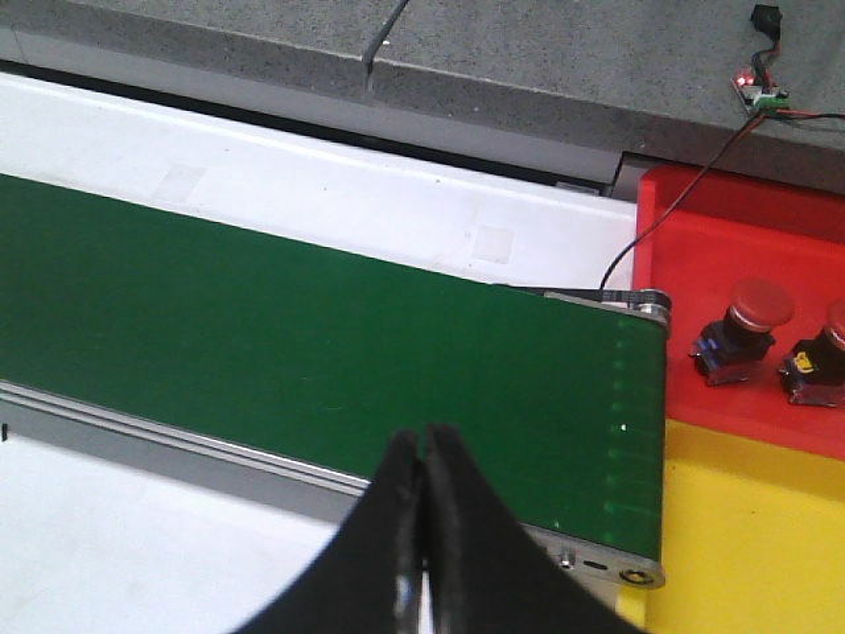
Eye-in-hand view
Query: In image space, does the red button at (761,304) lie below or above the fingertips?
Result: Above
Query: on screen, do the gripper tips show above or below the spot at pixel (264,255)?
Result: Below
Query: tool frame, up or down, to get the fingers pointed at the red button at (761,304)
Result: Down
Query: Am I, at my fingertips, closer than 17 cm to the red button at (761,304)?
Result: No
